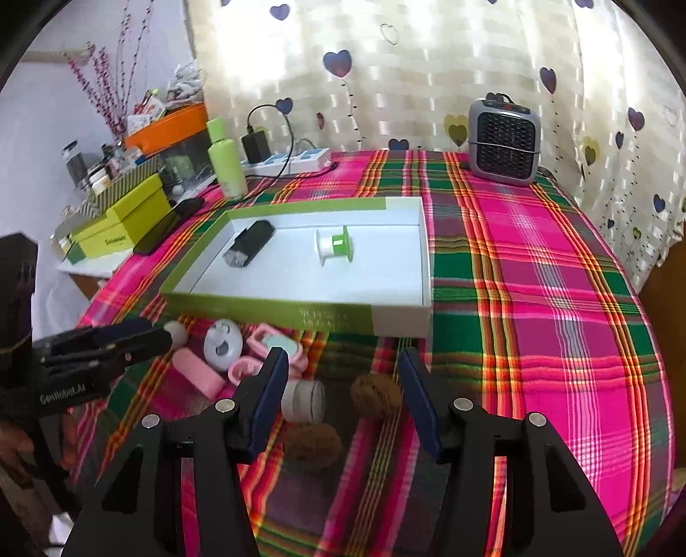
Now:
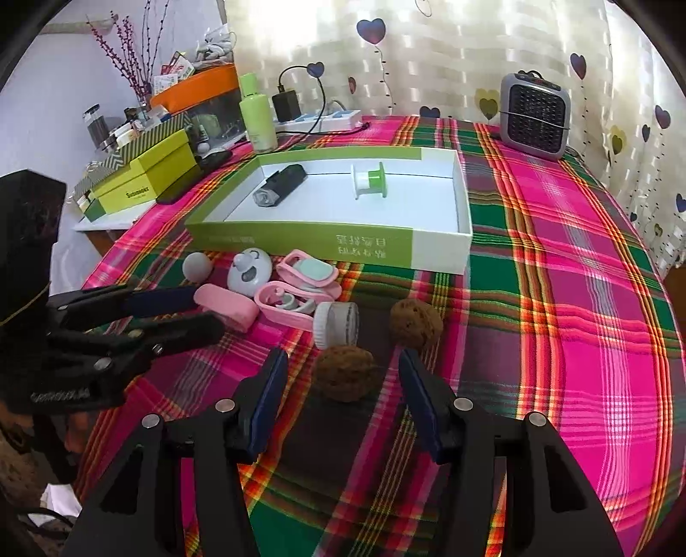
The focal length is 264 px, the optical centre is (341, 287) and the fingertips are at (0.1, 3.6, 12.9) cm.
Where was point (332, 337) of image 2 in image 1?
[299, 417]
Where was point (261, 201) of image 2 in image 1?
[231, 262]
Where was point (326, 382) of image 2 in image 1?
[295, 458]
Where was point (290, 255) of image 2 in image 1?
[259, 329]
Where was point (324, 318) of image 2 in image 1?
[290, 400]
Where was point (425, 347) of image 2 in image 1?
[385, 419]
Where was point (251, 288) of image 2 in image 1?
[224, 362]
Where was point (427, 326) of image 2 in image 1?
[385, 404]
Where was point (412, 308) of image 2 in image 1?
[370, 386]
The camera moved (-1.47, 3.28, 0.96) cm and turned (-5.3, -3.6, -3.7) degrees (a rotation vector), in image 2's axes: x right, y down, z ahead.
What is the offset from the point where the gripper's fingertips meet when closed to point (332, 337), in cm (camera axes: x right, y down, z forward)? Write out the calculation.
In image 1: (299, 417)
Lens distortion: too large to triangulate
Depth: about 13.2 cm
Right of the camera = (x - centre x) * depth / focal length = (332 - 341) * 13.2 / 264 = -0.5 cm
Down from the camera = (y - centre y) * depth / focal length = (337 - 287) * 13.2 / 264 = 2.5 cm
From the fingertips = (right, down, depth) - fingertips = (-0.5, 2.5, 13.2) - (0.1, 3.6, 12.9) = (-0.6, -1.1, 0.3) cm
Between the fingers? maybe
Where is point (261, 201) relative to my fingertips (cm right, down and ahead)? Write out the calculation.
In image 1: (231, 262)
Lens distortion: too large to triangulate
Depth: about 26.6 cm
Right of the camera: about -8.6 cm
Down from the camera: about -9.3 cm
From the fingertips = (right, down, depth) - fingertips = (-8.6, -9.3, 26.6) - (0.1, 3.6, 12.9) = (-8.7, -12.9, 13.7) cm
Between the fingers? no
